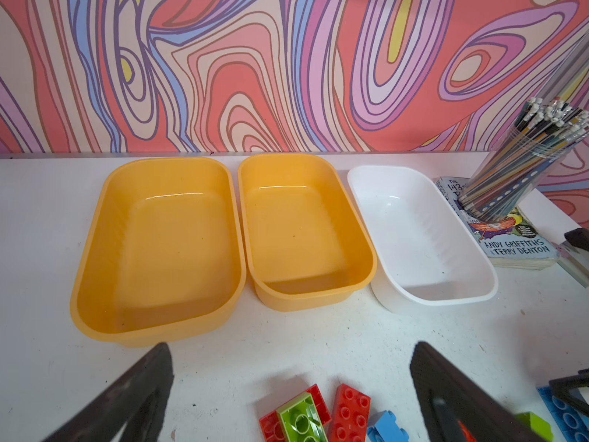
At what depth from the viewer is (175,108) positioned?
45.8 centimetres

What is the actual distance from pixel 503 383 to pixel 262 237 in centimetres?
35.7

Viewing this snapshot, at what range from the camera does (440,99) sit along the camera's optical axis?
1.902 ft

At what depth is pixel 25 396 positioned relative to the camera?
23.4 centimetres

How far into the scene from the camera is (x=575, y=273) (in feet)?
1.43

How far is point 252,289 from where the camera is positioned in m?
0.33

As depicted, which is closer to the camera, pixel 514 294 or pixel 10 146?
pixel 514 294

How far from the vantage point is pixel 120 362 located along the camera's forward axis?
10.31 inches

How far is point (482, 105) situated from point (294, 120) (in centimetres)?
48.2

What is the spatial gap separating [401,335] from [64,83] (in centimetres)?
62.4

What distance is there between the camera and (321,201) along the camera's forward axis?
0.45 metres

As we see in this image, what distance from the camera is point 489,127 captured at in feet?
2.21

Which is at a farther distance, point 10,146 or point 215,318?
point 10,146

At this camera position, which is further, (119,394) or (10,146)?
(10,146)

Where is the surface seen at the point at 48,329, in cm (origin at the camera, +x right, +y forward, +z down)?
(-26.9, 26.9, 11.1)

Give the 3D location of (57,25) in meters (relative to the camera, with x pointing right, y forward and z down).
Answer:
(-0.339, 0.346, -0.261)

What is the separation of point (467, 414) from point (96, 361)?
330 millimetres
